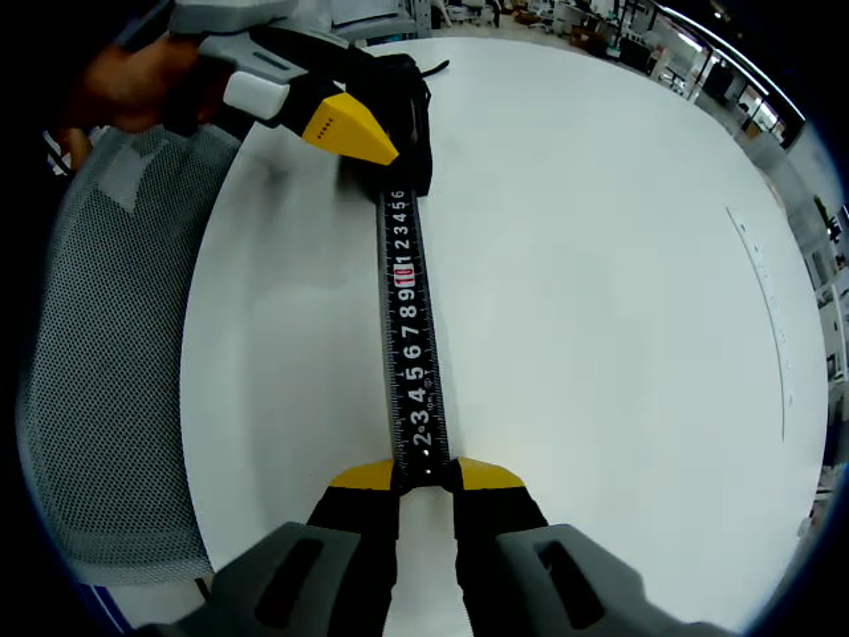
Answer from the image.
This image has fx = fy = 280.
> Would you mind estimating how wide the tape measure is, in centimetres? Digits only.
2.3
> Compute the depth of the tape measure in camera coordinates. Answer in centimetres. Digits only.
12.0
